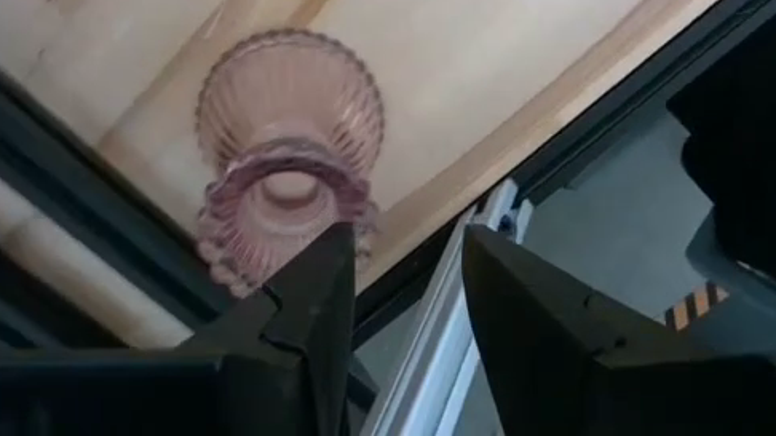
What's the depth to the patterned holder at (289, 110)? Roughly is fine. Spell it out.
=> Twenty centimetres
Estimate how far the patterned holder sits to the left or right of the gripper tips. Roughly is fine. Spell it out.
=> Left four centimetres
